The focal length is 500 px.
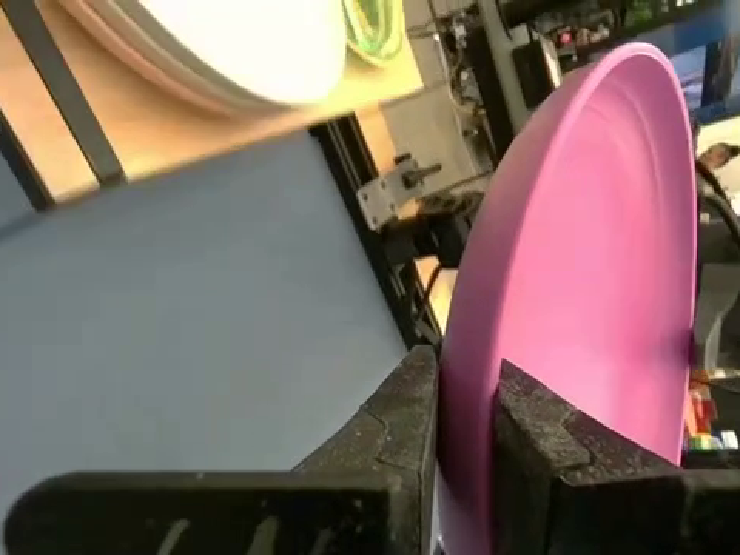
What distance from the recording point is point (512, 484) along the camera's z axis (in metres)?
0.069

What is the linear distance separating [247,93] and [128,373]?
225 mm

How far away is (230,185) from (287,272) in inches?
3.83

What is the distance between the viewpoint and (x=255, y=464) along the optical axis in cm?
42.4

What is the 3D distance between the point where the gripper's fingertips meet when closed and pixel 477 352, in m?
0.026

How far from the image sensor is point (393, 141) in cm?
70.8

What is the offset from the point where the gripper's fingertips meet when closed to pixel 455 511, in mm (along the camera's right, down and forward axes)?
(-3, 20, -24)

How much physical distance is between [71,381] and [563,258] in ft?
1.009

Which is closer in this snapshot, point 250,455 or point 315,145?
point 250,455

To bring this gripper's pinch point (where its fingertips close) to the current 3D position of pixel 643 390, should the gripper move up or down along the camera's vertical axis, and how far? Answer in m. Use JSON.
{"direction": "down", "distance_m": 0.025}

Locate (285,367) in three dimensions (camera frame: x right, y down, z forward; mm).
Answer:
(-77, 84, 473)

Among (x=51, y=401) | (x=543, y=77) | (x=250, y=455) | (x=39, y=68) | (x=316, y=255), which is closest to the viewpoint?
(x=39, y=68)

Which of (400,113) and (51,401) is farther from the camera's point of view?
(400,113)

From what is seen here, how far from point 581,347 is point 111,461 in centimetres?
30.7

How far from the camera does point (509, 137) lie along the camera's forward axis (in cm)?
84.1

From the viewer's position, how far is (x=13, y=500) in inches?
11.28

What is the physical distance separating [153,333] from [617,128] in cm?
33.3

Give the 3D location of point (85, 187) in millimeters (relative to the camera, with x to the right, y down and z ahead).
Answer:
(-109, -35, 200)

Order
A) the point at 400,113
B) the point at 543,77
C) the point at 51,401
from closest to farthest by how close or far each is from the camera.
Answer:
the point at 51,401, the point at 400,113, the point at 543,77

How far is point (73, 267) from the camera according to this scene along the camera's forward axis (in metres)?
0.336

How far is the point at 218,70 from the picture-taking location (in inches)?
8.10

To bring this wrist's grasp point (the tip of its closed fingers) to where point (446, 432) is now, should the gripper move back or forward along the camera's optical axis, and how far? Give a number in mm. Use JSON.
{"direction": "back", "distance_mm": 23}

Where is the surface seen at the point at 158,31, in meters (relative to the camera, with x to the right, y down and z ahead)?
(-0.077, -0.089, 0.187)

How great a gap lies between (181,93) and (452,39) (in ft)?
2.607

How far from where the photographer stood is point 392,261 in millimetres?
625

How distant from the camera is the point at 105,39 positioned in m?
0.200

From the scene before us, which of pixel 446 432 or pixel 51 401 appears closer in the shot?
pixel 446 432
